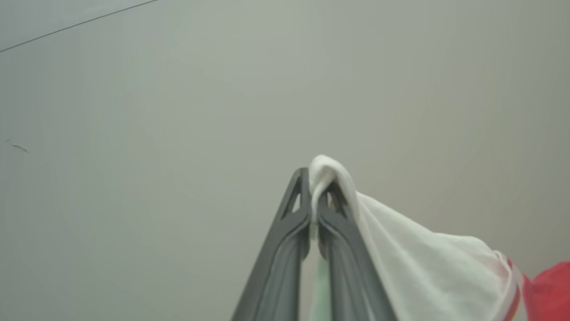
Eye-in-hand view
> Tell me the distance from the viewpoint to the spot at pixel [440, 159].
It's 18.7 inches away.
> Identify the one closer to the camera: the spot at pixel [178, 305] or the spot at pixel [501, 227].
That would be the spot at pixel [178, 305].
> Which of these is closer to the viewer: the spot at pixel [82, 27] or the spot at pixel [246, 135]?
The spot at pixel [246, 135] is nearer the lens.
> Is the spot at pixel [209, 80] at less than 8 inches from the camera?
No.
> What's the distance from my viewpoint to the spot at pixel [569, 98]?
The camera is 19.2 inches from the spot at pixel [569, 98].
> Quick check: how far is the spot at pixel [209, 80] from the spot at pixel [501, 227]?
Approximately 22.7 inches.
